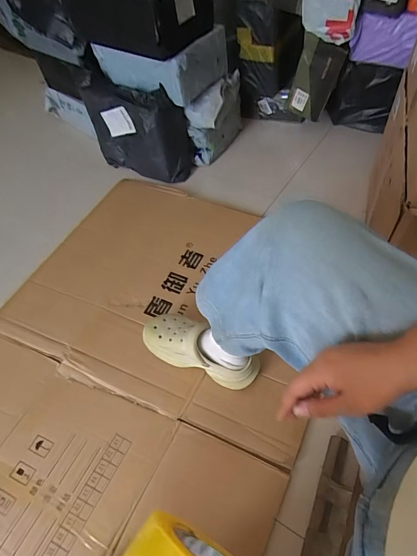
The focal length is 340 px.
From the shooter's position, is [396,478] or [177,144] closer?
[396,478]

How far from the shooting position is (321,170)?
1258 millimetres

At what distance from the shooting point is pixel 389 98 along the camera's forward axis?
3.821 feet

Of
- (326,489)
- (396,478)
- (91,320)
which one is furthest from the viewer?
(91,320)

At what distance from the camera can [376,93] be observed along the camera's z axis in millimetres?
1160

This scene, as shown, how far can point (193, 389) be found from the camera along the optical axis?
2.529ft

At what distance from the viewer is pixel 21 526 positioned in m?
0.664

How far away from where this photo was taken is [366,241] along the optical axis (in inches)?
14.14

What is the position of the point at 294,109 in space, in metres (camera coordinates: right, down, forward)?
(0.313, -0.595, 1.249)

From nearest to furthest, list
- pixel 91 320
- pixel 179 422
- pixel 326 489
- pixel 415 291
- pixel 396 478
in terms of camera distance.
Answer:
1. pixel 396 478
2. pixel 415 291
3. pixel 326 489
4. pixel 179 422
5. pixel 91 320

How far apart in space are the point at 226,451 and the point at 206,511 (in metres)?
0.118

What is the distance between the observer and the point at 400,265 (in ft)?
1.143

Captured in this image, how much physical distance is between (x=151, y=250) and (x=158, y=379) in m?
0.402

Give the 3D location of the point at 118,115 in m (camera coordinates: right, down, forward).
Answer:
(-0.270, -0.496, 1.149)

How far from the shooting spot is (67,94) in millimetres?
1393

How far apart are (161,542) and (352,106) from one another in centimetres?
141.2

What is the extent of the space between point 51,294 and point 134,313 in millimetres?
253

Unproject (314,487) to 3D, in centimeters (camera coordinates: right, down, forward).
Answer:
(21.7, 43.1, 63.1)

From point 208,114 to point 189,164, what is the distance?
16.8 centimetres

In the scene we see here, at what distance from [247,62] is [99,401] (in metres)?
1.159

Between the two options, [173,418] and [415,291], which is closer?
[415,291]

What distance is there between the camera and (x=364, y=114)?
4.084 ft

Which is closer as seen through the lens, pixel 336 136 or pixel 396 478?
pixel 396 478
